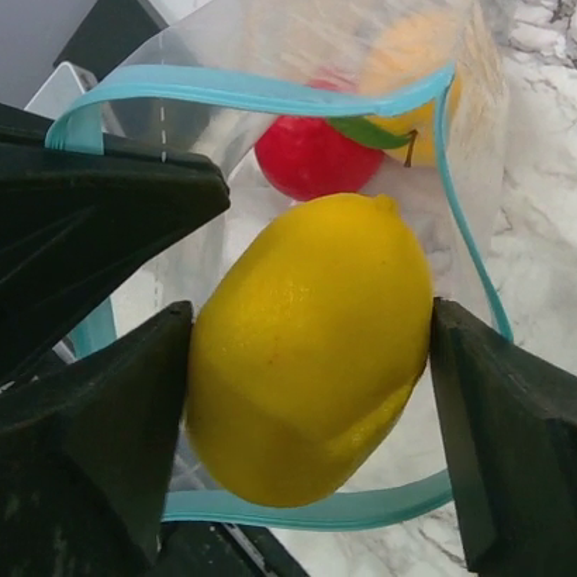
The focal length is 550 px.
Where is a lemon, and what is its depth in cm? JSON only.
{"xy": [313, 331], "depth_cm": 11.7}
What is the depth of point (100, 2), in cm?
45.9
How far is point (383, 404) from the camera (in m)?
0.125
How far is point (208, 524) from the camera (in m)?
0.386
